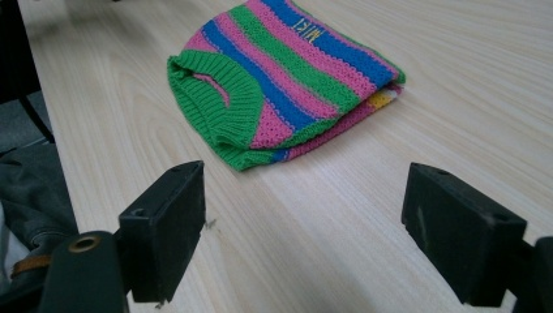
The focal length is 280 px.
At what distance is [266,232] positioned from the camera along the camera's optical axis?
15.4cm

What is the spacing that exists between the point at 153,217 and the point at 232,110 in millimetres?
133

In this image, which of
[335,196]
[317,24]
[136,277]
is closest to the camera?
[136,277]

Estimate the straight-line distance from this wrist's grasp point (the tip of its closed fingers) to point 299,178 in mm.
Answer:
61

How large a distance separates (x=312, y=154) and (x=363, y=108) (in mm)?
47

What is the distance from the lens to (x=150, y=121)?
8.59 inches

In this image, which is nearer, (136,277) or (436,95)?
(136,277)

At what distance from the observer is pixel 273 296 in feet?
0.441

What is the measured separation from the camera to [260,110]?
187 millimetres

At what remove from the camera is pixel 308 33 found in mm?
221

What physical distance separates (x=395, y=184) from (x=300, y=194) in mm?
55

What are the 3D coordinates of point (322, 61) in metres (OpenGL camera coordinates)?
(0.033, 0.067, -0.201)

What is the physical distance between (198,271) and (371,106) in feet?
0.482

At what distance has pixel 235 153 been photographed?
7.23 inches

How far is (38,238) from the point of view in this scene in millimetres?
276

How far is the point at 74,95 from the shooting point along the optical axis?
252 millimetres

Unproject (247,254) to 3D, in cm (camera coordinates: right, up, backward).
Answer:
(-1.5, -5.2, -14.8)

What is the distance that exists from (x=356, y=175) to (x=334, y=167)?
1.4 cm

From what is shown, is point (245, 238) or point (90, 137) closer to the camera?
point (245, 238)

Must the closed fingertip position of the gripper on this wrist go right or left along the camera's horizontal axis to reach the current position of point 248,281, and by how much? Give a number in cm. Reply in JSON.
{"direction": "left", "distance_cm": 2.3}

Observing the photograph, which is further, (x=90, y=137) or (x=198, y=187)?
(x=90, y=137)

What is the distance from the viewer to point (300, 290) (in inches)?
5.31

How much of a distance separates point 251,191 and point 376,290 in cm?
8.4

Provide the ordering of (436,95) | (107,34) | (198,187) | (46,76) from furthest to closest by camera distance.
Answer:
1. (107,34)
2. (46,76)
3. (436,95)
4. (198,187)

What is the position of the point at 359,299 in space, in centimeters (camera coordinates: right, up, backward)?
(3.8, -6.6, -12.9)

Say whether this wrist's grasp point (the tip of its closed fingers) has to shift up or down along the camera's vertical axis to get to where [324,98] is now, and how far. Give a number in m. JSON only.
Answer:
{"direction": "up", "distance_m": 0.043}

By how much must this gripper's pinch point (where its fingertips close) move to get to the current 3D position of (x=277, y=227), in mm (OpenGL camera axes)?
(-8, -32, -43)
